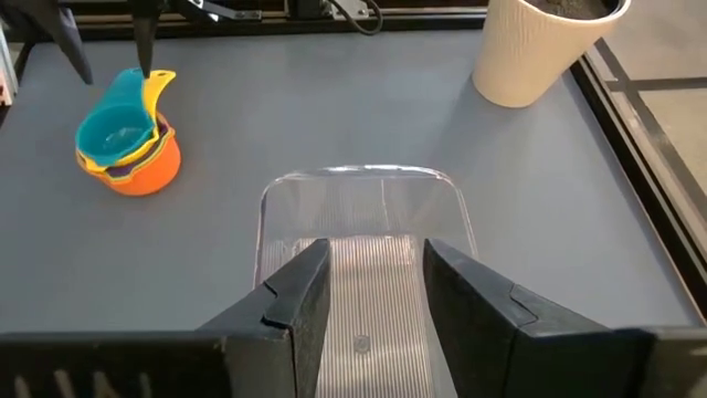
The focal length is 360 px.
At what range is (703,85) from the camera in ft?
5.804

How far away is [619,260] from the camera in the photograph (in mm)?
370

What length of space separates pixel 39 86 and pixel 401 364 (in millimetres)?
544

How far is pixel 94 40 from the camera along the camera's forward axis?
49.8cm

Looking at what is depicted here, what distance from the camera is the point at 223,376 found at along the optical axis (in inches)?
1.42

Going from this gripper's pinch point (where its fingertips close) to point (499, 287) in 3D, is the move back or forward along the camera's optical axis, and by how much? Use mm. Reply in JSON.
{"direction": "back", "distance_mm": 36}

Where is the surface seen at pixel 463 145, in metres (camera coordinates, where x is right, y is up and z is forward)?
(0.137, 0.065, 0.434)

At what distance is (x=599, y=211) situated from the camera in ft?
1.302

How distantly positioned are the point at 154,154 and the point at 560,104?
493 millimetres

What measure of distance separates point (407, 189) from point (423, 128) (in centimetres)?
15.9

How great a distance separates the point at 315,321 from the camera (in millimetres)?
81

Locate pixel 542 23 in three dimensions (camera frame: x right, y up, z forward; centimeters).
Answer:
(19.3, 17.5, 35.5)

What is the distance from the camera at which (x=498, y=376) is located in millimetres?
65

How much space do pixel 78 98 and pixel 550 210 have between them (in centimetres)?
58.0

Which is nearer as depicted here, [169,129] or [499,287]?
[499,287]

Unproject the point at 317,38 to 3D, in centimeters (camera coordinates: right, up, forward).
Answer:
(-4.6, 23.2, 51.7)

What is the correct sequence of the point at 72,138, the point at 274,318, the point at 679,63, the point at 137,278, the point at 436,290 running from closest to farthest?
the point at 274,318
the point at 436,290
the point at 137,278
the point at 72,138
the point at 679,63

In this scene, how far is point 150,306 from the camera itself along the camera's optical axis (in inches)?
12.98

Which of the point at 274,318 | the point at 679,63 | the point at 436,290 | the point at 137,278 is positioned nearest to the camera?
the point at 274,318

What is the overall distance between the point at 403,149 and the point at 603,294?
25.3cm

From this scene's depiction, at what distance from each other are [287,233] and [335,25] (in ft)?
1.055

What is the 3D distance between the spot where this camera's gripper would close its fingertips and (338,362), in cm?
23.9

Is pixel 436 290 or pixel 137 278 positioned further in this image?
pixel 137 278

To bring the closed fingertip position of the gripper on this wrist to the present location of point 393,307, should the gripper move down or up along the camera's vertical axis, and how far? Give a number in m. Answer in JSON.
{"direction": "down", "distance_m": 0.083}

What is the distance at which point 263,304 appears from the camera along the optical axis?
0.067 m

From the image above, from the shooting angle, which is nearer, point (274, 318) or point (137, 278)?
point (274, 318)

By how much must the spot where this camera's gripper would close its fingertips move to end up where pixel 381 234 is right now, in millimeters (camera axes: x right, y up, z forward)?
(22, -18, 262)
